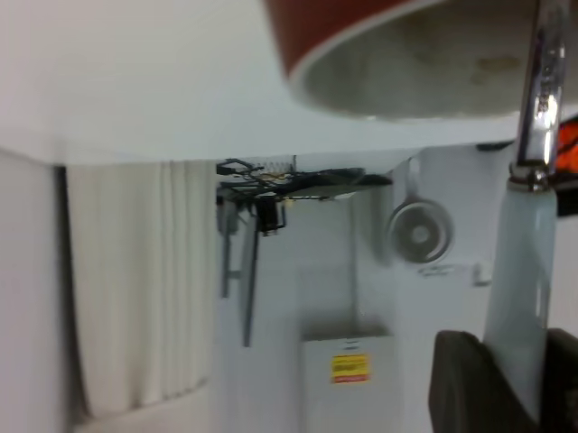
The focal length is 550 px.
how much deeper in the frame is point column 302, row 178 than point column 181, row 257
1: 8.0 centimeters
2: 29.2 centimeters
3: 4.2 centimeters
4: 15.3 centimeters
2
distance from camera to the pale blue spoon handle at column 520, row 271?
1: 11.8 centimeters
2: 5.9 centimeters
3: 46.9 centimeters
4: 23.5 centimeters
1
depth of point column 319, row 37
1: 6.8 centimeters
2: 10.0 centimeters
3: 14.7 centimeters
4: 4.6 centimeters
1
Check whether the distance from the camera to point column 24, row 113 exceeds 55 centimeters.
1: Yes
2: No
2
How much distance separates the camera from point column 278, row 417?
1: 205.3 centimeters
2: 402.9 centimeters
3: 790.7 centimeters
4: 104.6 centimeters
4
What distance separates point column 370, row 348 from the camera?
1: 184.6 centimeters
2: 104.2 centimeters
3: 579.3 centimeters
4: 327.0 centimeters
2
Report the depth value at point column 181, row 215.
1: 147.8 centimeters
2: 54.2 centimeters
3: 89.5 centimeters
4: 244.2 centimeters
2
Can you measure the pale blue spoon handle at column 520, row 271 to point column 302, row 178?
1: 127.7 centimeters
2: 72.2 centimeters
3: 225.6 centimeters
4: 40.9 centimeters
2
